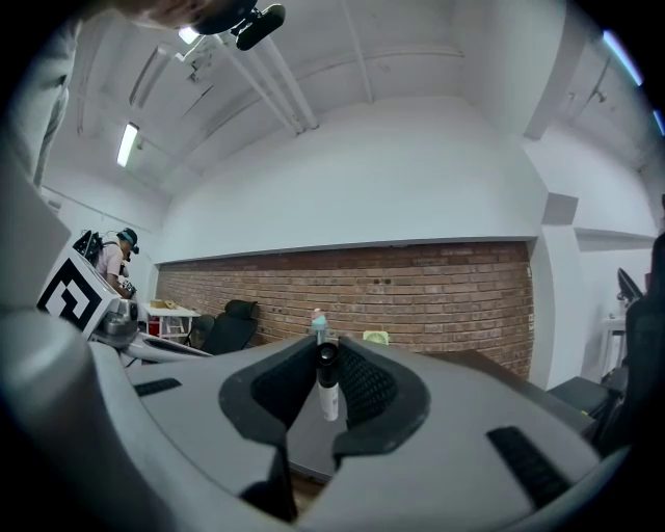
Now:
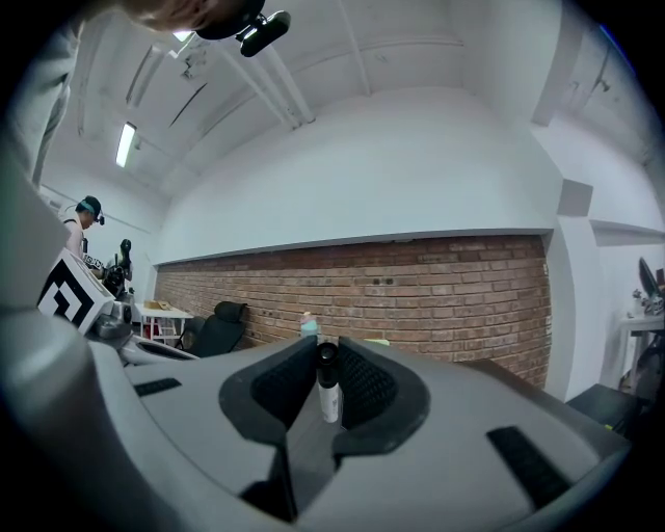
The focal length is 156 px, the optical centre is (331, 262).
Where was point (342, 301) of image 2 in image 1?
[346, 299]
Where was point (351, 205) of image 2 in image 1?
[355, 213]
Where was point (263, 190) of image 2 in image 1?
[270, 195]
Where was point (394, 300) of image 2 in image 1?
[392, 298]
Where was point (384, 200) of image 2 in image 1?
[385, 209]
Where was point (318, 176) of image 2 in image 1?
[324, 184]
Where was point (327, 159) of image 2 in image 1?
[332, 168]
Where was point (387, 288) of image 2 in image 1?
[385, 287]
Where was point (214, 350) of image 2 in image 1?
[226, 347]
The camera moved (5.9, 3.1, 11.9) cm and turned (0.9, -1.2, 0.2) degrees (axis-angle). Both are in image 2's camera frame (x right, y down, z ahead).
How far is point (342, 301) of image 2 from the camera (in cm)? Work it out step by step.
In image 1: (346, 299)
Lens distortion: small
With the camera's turn undone = (346, 299) rotated by (-0.9, 1.2, -0.2) degrees = (350, 302)
Disparity in x = 350 - 342 = 8 px, too small to triangulate
Depth by eye ≈ 92.1 cm
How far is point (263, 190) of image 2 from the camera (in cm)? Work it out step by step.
In image 1: (270, 195)
Lens distortion: too large to triangulate
Depth by eye ≈ 125.9 cm
